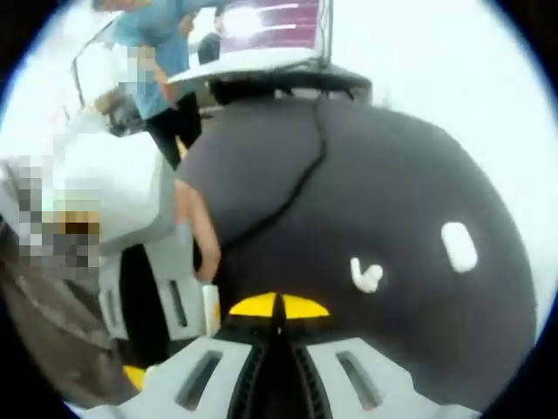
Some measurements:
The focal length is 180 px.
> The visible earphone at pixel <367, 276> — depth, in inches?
approx. 4.8 in
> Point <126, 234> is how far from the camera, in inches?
approx. 2.6 in
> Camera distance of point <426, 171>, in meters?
approx. 0.226 m
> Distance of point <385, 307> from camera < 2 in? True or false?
false
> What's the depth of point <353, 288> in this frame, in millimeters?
approx. 128 mm
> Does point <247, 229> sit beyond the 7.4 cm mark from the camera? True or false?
true
